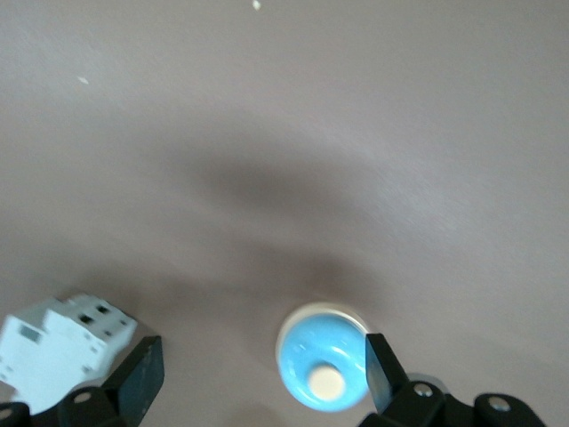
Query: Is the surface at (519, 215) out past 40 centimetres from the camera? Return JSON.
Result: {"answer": false}
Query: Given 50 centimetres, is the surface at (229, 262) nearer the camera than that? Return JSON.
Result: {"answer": true}
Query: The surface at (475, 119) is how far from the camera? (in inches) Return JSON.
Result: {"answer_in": 8}
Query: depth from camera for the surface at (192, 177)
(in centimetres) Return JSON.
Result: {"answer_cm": 23}
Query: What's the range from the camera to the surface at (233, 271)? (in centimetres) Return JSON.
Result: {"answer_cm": 23}
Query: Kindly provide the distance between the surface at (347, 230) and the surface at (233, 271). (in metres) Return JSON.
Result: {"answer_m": 0.08}
